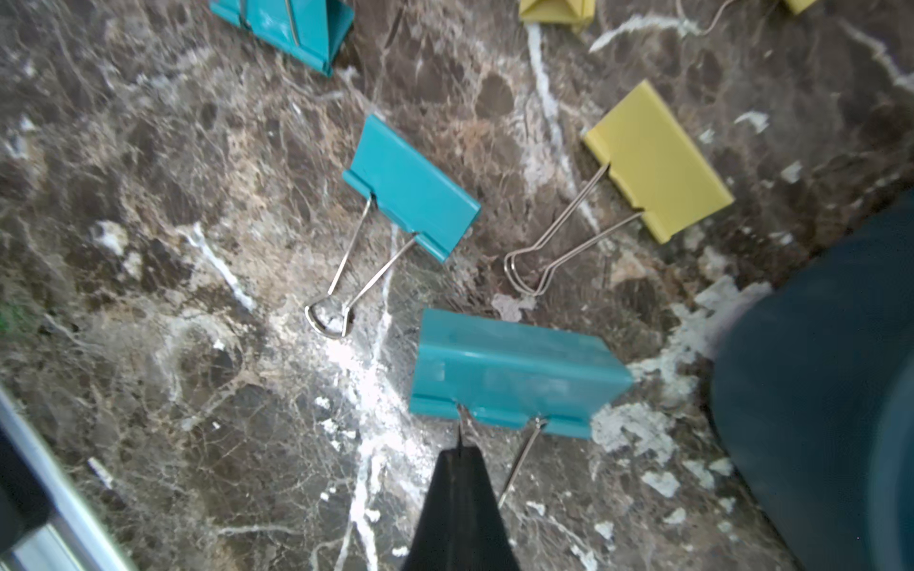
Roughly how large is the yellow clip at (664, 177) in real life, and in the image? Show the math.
Actual size ≈ 5.0 cm
Edges: (614, 108), (697, 221)
Apparent size = √((697 - 614)² + (221 - 108)²) = 140 px
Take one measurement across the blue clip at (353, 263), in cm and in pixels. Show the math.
Actual size ≈ 8.0 cm
Edges: (310, 324), (427, 160)
Apparent size = √((427 - 310)² + (324 - 160)²) = 201 px
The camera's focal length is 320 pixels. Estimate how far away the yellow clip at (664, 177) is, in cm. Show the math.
Distance = focal length · actual size / apparent size = 320 · 5.0 / 140 = 11.4 cm
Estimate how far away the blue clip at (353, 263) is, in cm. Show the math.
Distance = focal length · actual size / apparent size = 320 · 8.0 / 201 = 12.7 cm
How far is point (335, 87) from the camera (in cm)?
13.3
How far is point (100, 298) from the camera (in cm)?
14.0
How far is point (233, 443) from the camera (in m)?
0.141
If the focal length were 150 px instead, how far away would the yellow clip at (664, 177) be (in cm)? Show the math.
Distance = focal length · actual size / apparent size = 150 · 5.0 / 140 = 5.4 cm
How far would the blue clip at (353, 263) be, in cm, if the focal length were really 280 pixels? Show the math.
Distance = focal length · actual size / apparent size = 280 · 8.0 / 201 = 11.1 cm
